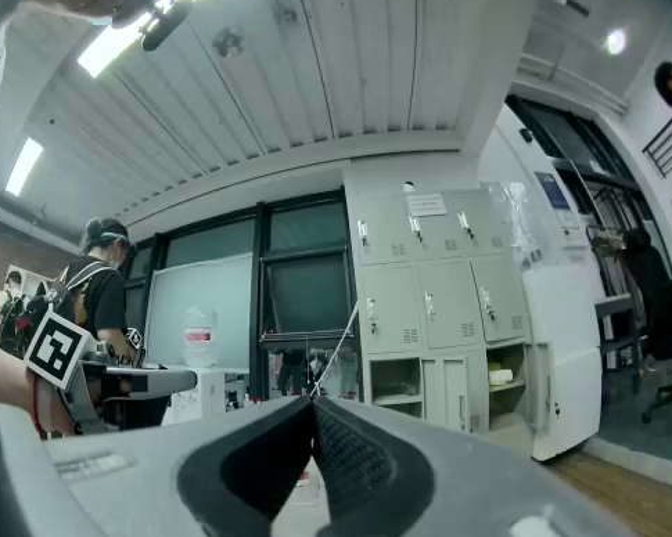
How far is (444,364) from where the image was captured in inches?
30.60

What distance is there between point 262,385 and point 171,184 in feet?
8.569

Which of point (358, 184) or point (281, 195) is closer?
point (358, 184)

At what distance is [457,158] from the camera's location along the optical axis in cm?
189.6

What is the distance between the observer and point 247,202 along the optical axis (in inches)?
90.35

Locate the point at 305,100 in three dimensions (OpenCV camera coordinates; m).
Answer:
(-0.230, -1.473, 1.574)

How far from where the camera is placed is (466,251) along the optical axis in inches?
42.15

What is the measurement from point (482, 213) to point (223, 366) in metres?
2.442

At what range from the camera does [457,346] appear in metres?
0.905

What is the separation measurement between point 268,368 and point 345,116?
98.14 inches

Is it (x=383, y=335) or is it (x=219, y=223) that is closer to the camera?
(x=383, y=335)

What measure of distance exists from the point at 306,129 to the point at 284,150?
0.338 metres

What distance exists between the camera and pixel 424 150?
1.940m

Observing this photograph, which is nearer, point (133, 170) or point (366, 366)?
point (366, 366)

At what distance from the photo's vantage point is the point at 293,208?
2.382 meters

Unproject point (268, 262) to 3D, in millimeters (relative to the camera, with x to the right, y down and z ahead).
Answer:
(-675, -69, 2023)

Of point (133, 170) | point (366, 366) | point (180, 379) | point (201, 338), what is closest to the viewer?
point (180, 379)

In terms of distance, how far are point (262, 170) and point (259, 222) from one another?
546 millimetres

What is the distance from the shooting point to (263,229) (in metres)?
2.208

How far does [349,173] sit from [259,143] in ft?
3.135

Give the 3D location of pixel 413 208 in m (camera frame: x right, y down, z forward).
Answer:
(0.458, -0.358, 1.203)

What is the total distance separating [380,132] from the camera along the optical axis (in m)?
1.971

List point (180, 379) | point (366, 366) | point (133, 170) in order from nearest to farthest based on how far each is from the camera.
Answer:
point (180, 379)
point (366, 366)
point (133, 170)
